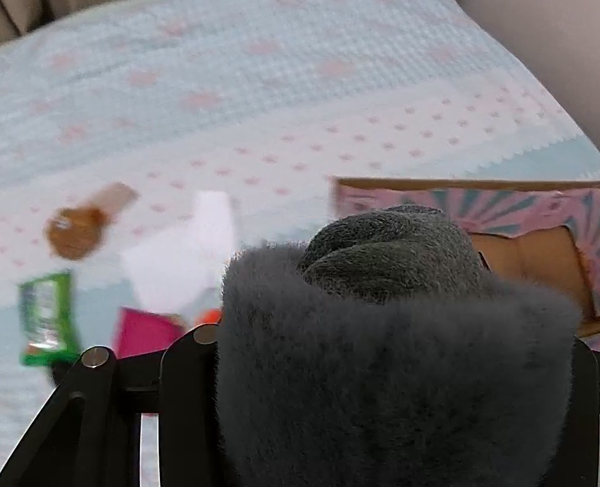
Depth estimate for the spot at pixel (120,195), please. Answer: around 0.481 m
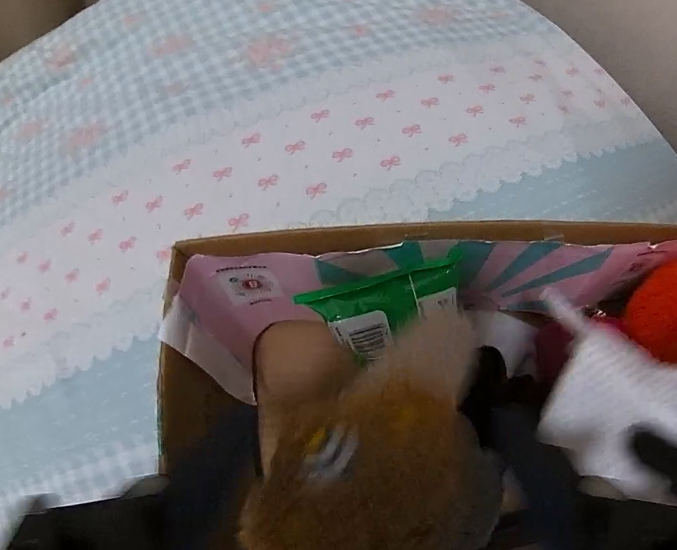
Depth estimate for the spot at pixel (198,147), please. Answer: around 0.330 m
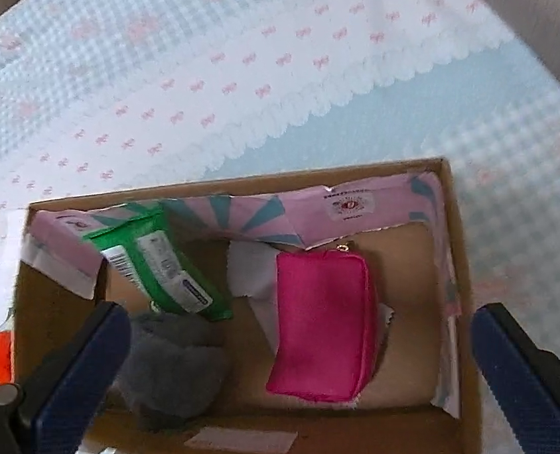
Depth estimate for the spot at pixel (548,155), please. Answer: around 0.278 m
